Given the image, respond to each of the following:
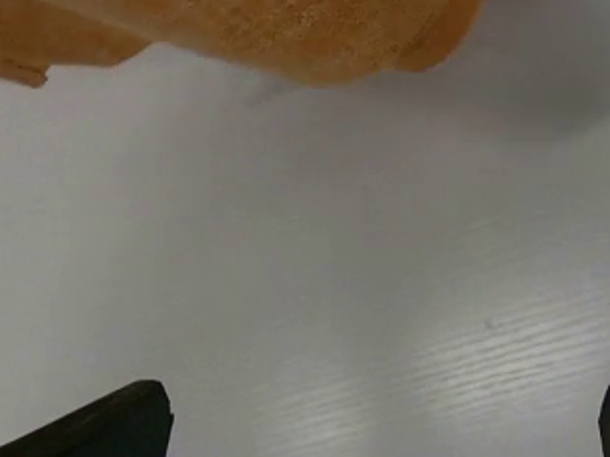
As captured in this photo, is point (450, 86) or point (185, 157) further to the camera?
point (185, 157)

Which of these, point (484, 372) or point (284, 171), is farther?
point (284, 171)

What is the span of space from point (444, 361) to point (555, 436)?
0.206ft

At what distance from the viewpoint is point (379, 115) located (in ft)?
1.293

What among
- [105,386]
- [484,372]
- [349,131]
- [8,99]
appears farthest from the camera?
[8,99]

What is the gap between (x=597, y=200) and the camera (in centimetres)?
33.4

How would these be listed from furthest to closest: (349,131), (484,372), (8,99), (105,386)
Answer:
(8,99) > (105,386) > (349,131) > (484,372)

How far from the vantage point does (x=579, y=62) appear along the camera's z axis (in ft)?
1.142

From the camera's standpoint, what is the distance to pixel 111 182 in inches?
18.84

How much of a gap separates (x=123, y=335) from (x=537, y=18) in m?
0.283

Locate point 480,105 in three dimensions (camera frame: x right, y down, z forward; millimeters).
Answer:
(83, -58, 367)

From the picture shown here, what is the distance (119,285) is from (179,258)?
0.046m

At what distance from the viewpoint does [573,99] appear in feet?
1.137

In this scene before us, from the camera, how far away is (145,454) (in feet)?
0.467

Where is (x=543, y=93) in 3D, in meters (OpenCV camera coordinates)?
(0.110, -0.062, 0.353)

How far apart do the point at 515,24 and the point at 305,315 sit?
0.573 ft

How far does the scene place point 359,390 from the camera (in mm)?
379

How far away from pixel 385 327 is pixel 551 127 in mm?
123

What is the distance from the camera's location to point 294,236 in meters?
0.408

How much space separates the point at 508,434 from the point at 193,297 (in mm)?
189

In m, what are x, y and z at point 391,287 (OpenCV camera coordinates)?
(0.043, 0.029, 0.379)

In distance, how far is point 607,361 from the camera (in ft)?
1.057

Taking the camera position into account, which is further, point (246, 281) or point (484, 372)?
point (246, 281)
